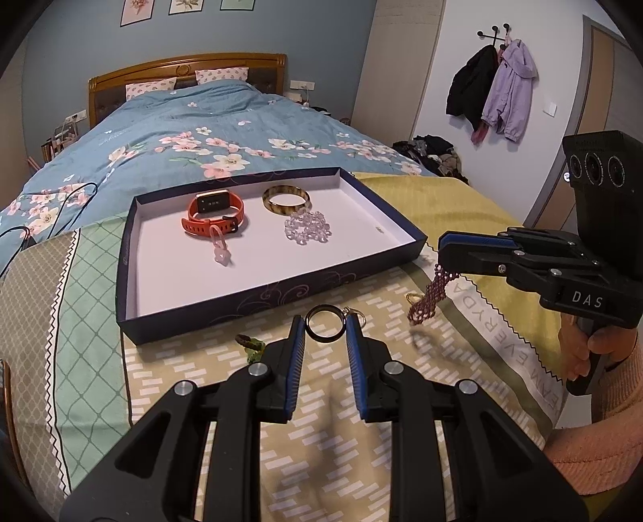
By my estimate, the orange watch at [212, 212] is 274mm from the camera.
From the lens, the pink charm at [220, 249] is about 218mm away.
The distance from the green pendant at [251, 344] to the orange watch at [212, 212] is 191mm.
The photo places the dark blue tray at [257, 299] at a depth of 176mm.
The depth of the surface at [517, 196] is 1193mm.
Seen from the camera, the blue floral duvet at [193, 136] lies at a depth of 662mm.
